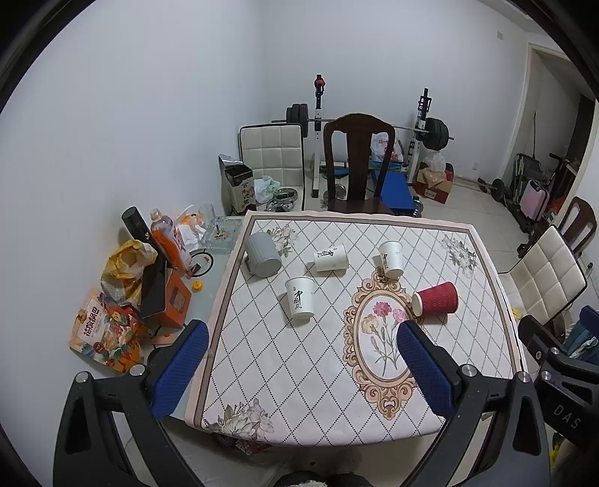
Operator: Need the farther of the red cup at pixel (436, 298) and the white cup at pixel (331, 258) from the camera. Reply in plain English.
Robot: The white cup is the more distant one.
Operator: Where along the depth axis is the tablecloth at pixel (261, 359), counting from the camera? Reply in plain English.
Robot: 485 mm from the camera.
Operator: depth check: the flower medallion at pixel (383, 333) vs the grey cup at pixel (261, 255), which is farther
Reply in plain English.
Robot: That's the grey cup.
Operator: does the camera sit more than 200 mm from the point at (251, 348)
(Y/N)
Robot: Y.
